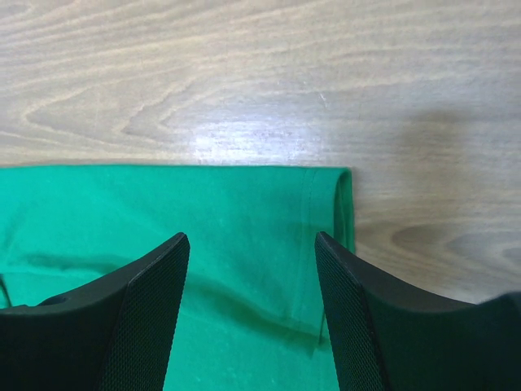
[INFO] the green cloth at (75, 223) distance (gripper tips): 21.2 centimetres.
